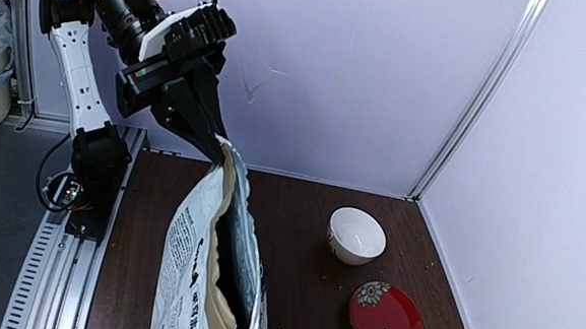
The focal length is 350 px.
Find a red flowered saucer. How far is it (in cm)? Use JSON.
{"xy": [386, 318], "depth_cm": 57.1}
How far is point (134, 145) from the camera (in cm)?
70.6
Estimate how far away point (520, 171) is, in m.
0.577
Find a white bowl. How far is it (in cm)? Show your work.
Pixel: (356, 237)
Opposite edges: (332, 214), (375, 257)
Apparent size = √((375 - 332)² + (257 - 214)²) = 61 px
Real size ≈ 11.5 cm
Distance = focal length · real size / apparent size = 350 · 11.5 / 61 = 66.0 cm
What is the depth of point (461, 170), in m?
0.753
